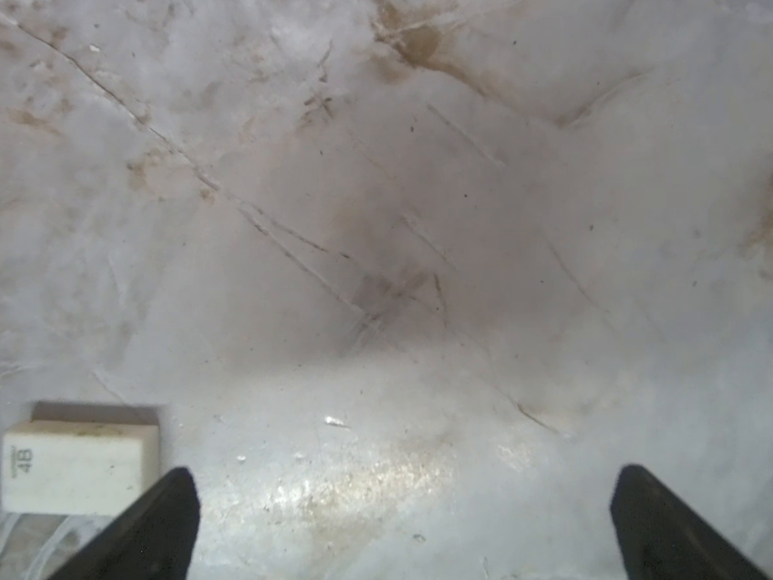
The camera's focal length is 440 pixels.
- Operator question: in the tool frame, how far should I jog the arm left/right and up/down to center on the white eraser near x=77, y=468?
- left 10 centimeters / down 3 centimeters
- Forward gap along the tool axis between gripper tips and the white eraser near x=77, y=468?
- ~3 centimeters
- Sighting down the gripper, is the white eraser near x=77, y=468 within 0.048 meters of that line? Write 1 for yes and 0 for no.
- 0
